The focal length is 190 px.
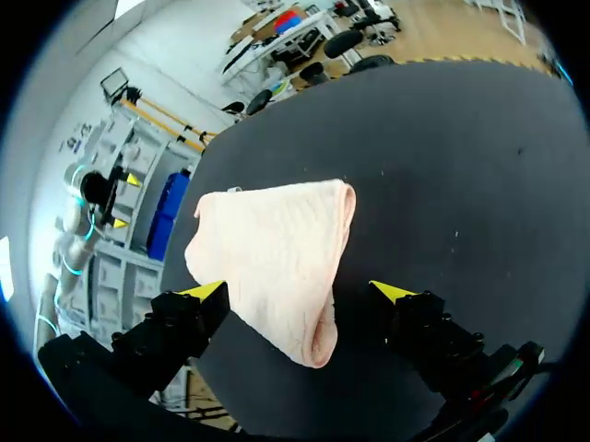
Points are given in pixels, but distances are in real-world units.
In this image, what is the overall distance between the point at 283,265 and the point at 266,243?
0.129 feet

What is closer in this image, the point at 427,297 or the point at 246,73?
the point at 427,297

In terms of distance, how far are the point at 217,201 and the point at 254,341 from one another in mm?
247

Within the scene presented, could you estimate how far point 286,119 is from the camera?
1.215ft

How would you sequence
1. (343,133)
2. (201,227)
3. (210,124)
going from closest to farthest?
(343,133) → (201,227) → (210,124)

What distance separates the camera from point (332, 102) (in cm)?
29.4

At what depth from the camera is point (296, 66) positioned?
237.8cm

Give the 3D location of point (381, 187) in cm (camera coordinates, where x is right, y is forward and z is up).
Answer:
(8.5, 18.9, 3.3)

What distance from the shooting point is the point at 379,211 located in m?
0.182

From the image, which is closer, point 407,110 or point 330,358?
point 330,358

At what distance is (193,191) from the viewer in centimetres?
63.4

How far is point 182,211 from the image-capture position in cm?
64.7

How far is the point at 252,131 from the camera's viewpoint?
465 millimetres

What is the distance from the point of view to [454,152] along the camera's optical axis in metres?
0.142

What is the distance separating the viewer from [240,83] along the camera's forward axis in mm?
2093

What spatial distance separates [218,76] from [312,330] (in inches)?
112.31

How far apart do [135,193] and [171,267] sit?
1393 millimetres

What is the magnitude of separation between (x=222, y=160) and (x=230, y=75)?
2170 mm

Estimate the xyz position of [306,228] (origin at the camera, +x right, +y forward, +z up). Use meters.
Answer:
(0.007, 0.191, -0.009)

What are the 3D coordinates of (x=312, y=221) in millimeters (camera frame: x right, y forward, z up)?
(13, 187, -2)

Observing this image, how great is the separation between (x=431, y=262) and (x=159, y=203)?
7.584ft

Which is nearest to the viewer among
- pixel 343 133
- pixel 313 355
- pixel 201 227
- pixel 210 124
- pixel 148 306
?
pixel 313 355

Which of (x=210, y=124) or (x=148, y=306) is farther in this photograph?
(x=210, y=124)
